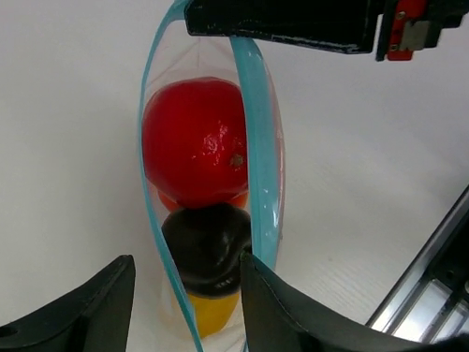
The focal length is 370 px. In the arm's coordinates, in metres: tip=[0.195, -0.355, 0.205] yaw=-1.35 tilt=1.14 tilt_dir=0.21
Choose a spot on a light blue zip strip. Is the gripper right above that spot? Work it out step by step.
Light blue zip strip: at (263, 166)
Where the gripper would land: (184, 281)
Gap right in the image ≈ 0.035 m
Gap up in the image ≈ 0.046 m
Image right, in the arm's axes = (cos(yaw), sin(yaw)) = (cos(-1.35), sin(-1.35)) = (0.219, -0.976)
Image up, in the arm's axes = (-sin(yaw), cos(yaw)) = (0.976, 0.219)
Move = gap right * image right + gap up * image up = 0.035 * (0.219, -0.976) + 0.046 * (0.976, 0.219) = (0.053, -0.024) m
Target = tip + move = (0.195, -0.355) + (0.053, -0.024) = (0.248, -0.379) m
Distance to move = sqrt(0.053^2 + (-0.024)^2) = 0.058 m
Lined up (within 0.02 m)? 0.058 >= 0.02, so no
